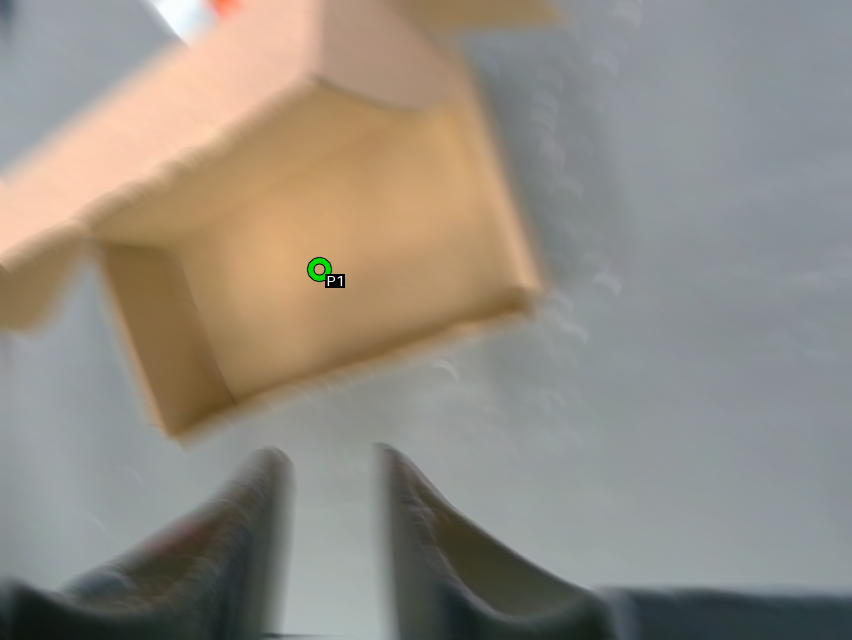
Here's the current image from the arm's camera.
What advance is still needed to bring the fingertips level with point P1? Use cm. 14.9
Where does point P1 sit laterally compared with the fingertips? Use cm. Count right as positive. -1.0
